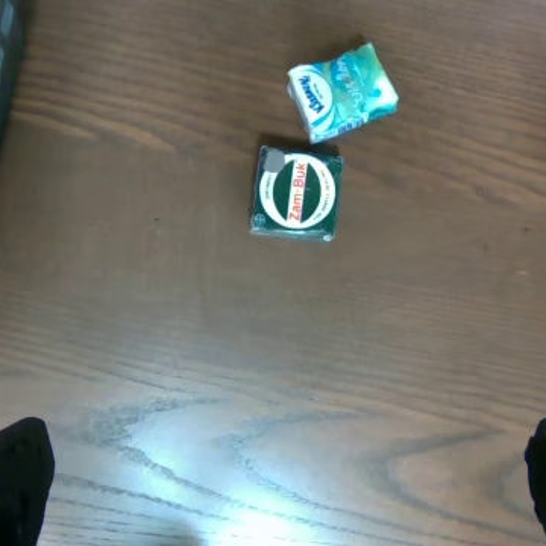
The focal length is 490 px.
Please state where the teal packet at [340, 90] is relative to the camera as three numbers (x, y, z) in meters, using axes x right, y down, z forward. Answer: (0.039, -0.134, 0.358)
